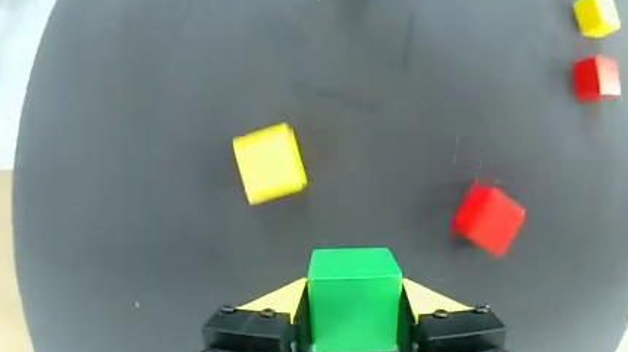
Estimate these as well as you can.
<question>With a barrier placed midway between the yellow cube at (269, 160) and the red cube at (487, 219), which side of it in the image, left or right, would the arm reach to grab the red cube at (487, 219)?
Options: left | right</question>
<answer>right</answer>
<question>The arm must reach the green cube at (354, 283), starting from the red cube at (487, 219); which direction across the image is that, right or left?
Options: right | left</question>
<answer>left</answer>
<question>In top-left-origin pixel coordinates, would checking whether the y of the green cube at (354, 283) is below the y of the yellow cube at (269, 160) numerically return true?
Options: yes | no</question>
<answer>no</answer>
